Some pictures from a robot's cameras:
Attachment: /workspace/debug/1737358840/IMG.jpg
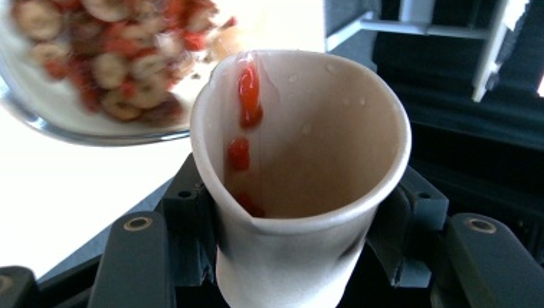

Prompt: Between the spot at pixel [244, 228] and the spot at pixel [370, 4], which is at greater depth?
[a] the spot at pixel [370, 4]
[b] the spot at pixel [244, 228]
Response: [a] the spot at pixel [370, 4]

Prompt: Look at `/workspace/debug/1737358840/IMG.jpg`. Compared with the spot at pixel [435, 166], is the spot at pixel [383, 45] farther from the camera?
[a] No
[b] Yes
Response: [b] Yes

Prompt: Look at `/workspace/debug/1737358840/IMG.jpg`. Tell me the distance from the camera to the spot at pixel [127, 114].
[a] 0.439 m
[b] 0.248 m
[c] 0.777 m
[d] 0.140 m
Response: [d] 0.140 m

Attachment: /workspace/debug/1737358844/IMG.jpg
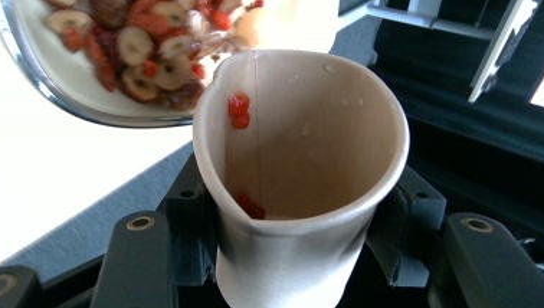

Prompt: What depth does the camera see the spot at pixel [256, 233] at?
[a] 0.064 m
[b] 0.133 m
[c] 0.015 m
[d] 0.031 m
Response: [a] 0.064 m

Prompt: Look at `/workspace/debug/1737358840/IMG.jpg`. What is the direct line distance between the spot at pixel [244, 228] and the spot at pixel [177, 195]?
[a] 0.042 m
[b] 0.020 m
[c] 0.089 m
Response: [b] 0.020 m

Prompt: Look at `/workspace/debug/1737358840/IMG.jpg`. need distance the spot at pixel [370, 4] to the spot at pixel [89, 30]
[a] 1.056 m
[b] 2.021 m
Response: [b] 2.021 m

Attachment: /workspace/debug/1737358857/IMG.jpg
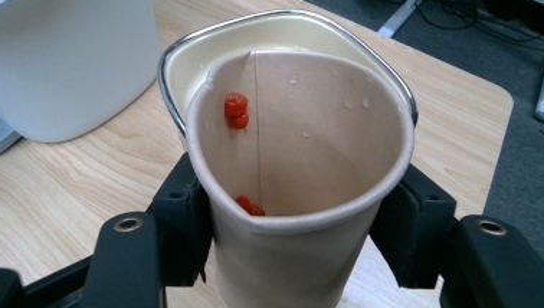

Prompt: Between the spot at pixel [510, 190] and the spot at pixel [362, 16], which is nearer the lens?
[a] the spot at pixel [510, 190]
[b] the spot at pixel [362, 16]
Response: [a] the spot at pixel [510, 190]

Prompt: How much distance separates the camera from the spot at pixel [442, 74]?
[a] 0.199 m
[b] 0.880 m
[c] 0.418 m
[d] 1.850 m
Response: [c] 0.418 m

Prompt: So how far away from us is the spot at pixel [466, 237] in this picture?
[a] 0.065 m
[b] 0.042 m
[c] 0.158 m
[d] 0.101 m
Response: [a] 0.065 m

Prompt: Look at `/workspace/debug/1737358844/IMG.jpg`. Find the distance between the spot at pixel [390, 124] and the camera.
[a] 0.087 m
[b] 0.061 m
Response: [a] 0.087 m

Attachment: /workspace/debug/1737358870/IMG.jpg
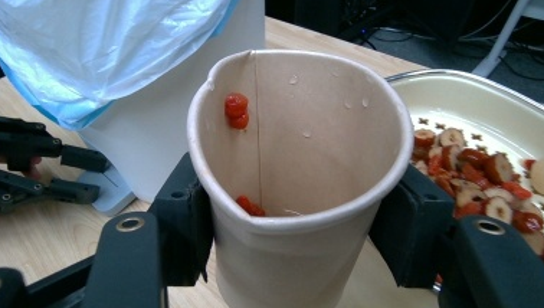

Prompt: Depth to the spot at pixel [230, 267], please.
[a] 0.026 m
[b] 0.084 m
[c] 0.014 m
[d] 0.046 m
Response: [b] 0.084 m

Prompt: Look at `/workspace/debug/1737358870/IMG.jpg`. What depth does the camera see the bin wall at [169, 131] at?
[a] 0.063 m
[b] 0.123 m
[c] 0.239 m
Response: [c] 0.239 m

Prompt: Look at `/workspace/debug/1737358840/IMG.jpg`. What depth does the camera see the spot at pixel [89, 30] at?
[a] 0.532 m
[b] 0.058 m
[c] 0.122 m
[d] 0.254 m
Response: [c] 0.122 m

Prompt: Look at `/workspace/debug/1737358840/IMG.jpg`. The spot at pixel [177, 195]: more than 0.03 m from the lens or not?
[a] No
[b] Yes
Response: [b] Yes

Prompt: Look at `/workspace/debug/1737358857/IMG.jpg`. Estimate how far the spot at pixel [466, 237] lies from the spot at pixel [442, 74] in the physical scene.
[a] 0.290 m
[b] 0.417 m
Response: [b] 0.417 m

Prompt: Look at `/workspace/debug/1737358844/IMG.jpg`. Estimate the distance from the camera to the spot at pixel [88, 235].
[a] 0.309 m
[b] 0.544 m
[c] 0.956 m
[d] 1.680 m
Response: [c] 0.956 m

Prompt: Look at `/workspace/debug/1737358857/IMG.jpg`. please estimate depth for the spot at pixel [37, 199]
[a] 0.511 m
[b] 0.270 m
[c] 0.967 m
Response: [b] 0.270 m

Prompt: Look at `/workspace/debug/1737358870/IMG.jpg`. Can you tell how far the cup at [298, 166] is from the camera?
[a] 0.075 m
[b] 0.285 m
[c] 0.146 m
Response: [c] 0.146 m

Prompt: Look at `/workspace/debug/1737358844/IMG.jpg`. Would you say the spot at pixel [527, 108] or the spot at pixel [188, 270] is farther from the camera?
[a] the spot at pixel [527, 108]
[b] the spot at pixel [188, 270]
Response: [a] the spot at pixel [527, 108]

